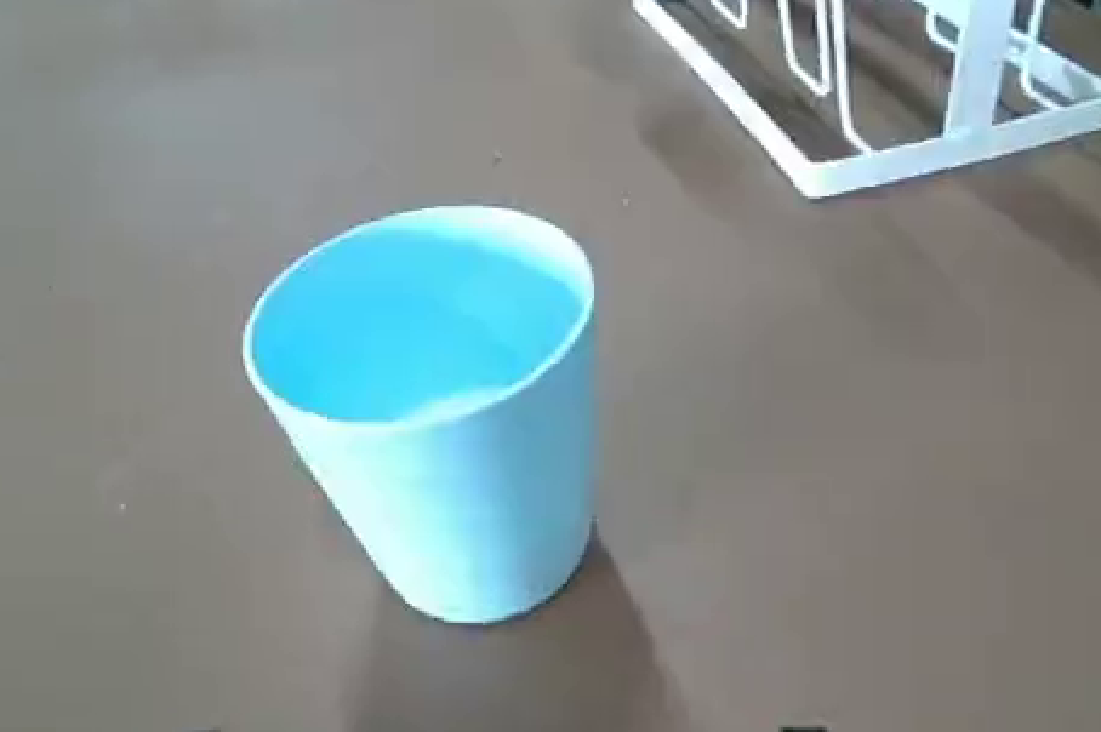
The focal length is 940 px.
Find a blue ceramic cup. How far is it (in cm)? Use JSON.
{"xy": [452, 427], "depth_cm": 17.8}
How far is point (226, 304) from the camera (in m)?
0.359
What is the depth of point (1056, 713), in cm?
20.4
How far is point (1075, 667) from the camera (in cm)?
21.1
